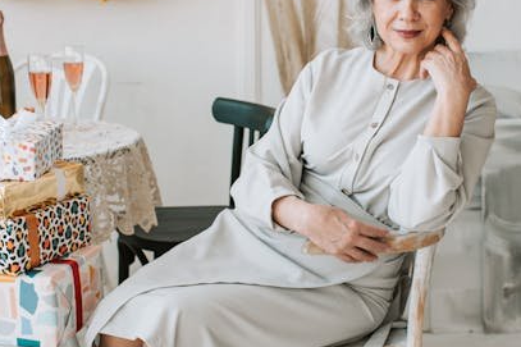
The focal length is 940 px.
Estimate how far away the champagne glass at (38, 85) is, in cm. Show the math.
Opposite edges: (39, 54), (39, 114)
Physical span: about 14.8 cm
Span in pixels = 114 - 54 = 60 px
Depth = focal length * physical span / span in pixels = 940 * 14.8 / 60 = 231.9 cm
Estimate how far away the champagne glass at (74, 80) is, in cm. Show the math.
Opposite edges: (73, 49), (73, 121)
Physical span: about 18.5 cm
Span in pixels = 121 - 49 = 72 px
Depth = focal length * physical span / span in pixels = 940 * 18.5 / 72 = 241.5 cm
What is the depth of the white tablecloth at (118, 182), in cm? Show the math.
Opposite edges: (92, 123), (131, 233)
Physical span: about 29.4 cm
Span in pixels = sqrt((131 - 92)^2 + (233 - 123)^2) = 117 px
Depth = focal length * physical span / span in pixels = 940 * 29.4 / 117 = 236.2 cm
